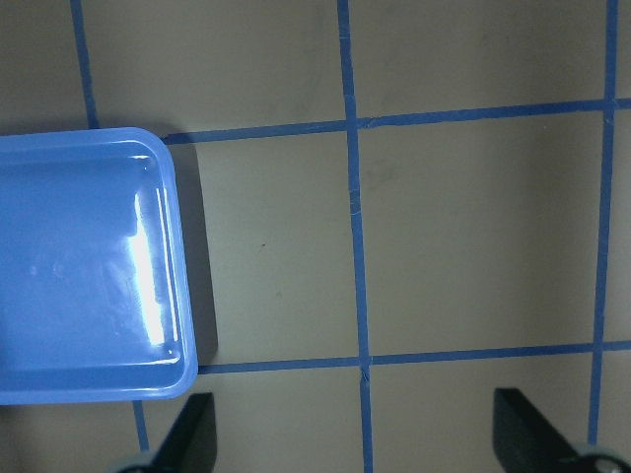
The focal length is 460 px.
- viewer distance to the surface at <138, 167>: 0.445 meters
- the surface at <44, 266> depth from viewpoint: 0.467 meters
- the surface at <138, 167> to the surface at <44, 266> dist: 0.145 meters
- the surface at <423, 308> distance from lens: 0.467 meters
